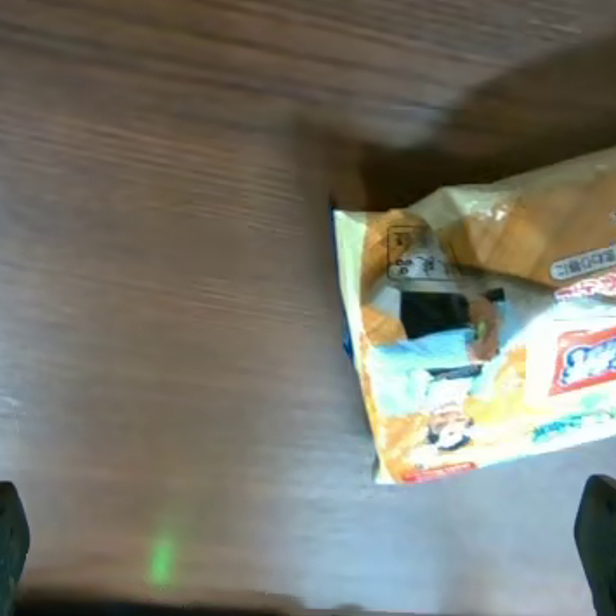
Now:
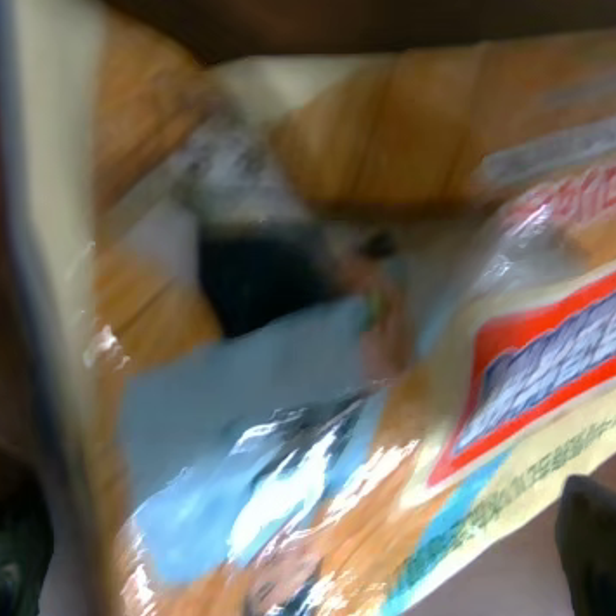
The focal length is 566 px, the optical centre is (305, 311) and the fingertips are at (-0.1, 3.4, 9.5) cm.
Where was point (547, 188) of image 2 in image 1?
[588, 275]
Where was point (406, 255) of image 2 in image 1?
[507, 302]
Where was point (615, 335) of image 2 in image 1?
out of view
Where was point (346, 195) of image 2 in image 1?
[487, 263]
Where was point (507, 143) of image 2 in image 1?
[565, 251]
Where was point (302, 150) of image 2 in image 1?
[467, 238]
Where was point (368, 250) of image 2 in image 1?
[490, 297]
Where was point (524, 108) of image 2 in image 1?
[595, 227]
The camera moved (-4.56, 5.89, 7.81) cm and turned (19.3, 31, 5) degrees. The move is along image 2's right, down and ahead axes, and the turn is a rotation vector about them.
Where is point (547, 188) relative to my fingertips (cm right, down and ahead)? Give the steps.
Match in image 1: (588, 275)
Lens distortion: small
With the camera's turn undone = (588, 275) rotated by (-19.3, -31, -5) degrees = (266, 458)
Disparity in x = 266 - 547 = -281 px
Pixels from centre = 266 - 305 = -39 px
Depth = (focal length * move right - pixels from centre * move ahead) / disparity = (566 * (-4.56) - (-39) * 7.81) / (-281) = (-2580.96 - (-304.59)) / (-281) = -2276.37 / (-281) = 8.1 cm
Right of the camera = (x - centre x) * depth / focal length = (547 - 305) * 8.1 / 566 = 3.5 cm
Down from the camera = (y - centre y) * depth / focal length = (188 - 311) * 8.1 / 566 = -1.8 cm
From the fingertips = (right, down, depth) - fingertips = (3.5, -1.8, 8.1) - (-0.1, 3.4, 9.5) = (3.6, -5.2, -1.4) cm
Between the fingers? no
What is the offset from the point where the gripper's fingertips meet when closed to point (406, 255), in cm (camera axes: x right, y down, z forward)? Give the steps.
Match in image 1: (507, 302)
Lens distortion: small
With the camera's turn undone = (507, 302) rotated by (-19.3, -31, -5) degrees = (198, 496)
Disparity in y = 496 - 255 = 241 px
Pixels from centre = 496 - 311 = 185 px
Depth = (focal length * move down - pixels from centre * move ahead) / disparity = (566 * 5.89 - 185 * 7.81) / 241 = (3333.74 - 1444.85) / 241 = 1888.89 / 241 = 7.8 cm
Right of the camera = (x - centre x) * depth / focal length = (406 - 305) * 7.8 / 566 = 1.4 cm
Down from the camera = (y - centre y) * depth / focal length = (255 - 311) * 7.8 / 566 = -0.8 cm
From the fingertips = (right, down, depth) - fingertips = (1.4, -0.8, 7.8) - (-0.1, 3.4, 9.5) = (1.5, -4.2, -1.7) cm
Between the fingers? no
